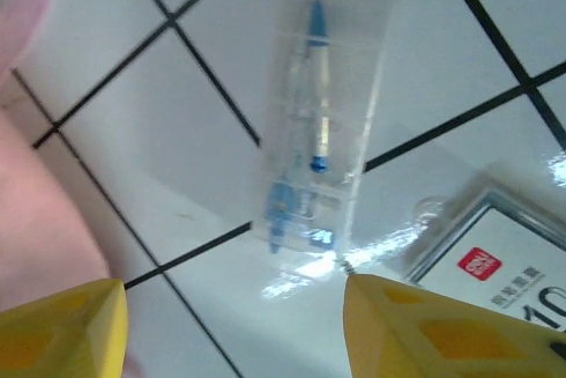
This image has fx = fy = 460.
**Question:** Tell me: which way should the gripper move sideways to line up with the box at (x=512, y=286), left or right?
**Answer:** Right.

**Question:** moving the gripper 49 mm forward: do the fingertips end up past the box at (x=512, y=286)?
**Answer:** No.

